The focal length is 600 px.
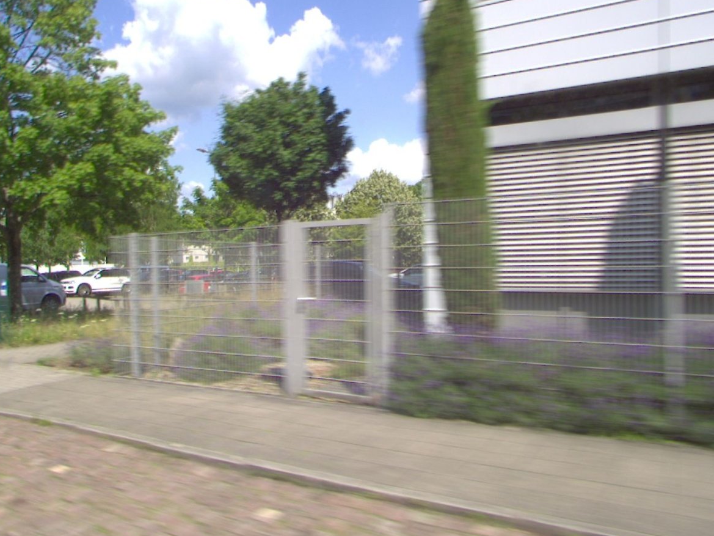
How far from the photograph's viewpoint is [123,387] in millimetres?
7161

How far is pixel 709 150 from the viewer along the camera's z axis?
23.9ft

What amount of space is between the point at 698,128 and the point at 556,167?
156 centimetres

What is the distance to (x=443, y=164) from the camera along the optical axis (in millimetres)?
6050

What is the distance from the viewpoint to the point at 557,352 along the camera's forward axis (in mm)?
5530

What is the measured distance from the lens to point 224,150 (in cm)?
1483

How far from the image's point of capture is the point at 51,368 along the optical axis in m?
8.43

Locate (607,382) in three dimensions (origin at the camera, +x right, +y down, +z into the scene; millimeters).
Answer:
(1999, 883, 5018)

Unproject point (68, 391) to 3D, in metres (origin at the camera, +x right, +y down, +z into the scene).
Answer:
(-3.49, 1.44, 6.97)

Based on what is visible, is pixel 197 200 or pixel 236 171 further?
pixel 197 200

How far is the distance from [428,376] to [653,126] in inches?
166

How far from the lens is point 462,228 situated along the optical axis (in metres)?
5.98

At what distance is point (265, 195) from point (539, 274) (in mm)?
10039

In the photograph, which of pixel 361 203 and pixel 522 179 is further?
pixel 361 203

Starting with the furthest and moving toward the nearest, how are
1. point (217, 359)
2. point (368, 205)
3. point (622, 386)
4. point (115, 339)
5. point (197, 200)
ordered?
point (368, 205), point (197, 200), point (115, 339), point (217, 359), point (622, 386)

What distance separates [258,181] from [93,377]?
704 centimetres

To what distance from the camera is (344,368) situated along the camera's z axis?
760 centimetres

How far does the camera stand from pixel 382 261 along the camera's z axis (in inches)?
236

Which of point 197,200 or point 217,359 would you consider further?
point 197,200

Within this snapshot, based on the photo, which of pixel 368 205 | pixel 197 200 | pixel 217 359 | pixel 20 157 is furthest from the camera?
pixel 368 205

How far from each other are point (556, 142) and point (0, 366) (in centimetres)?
851

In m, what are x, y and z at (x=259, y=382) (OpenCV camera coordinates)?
(-1.23, 1.38, 7.44)

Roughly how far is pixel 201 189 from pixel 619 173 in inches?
918
